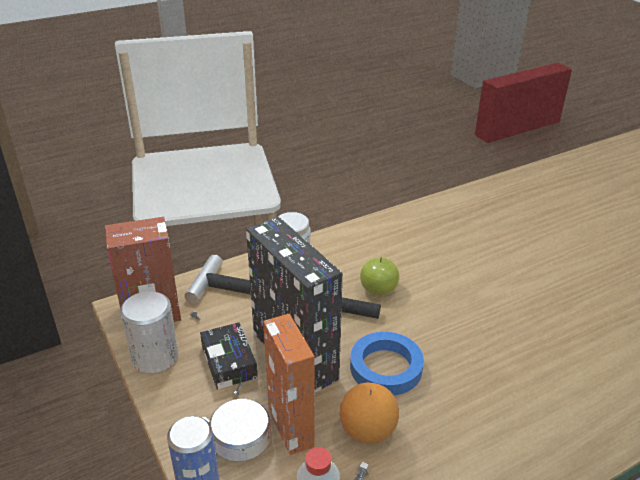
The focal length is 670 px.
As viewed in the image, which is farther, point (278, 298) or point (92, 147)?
point (92, 147)

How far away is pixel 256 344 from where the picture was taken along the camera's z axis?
109.1 cm

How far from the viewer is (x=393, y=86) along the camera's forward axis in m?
3.878

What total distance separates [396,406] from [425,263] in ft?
1.330

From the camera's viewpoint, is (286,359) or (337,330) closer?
(286,359)

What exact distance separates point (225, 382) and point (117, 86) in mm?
3218

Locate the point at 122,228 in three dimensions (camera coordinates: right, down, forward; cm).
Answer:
(-31.0, -1.8, 105.3)

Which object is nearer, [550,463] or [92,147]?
[550,463]

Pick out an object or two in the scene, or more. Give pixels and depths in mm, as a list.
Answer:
- box [296, 292]: 912 mm

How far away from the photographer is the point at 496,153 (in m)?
3.237

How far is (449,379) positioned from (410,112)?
107.70 inches

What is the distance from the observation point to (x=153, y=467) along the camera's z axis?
5.934ft

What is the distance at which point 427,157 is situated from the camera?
10.502 ft

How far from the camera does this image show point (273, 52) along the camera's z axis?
430.6 cm

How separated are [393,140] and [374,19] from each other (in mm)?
1867

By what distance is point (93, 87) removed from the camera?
384.3 centimetres

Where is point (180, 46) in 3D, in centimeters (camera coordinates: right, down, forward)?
(-43.1, -59.8, 207.3)

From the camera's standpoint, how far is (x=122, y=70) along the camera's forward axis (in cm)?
206.7
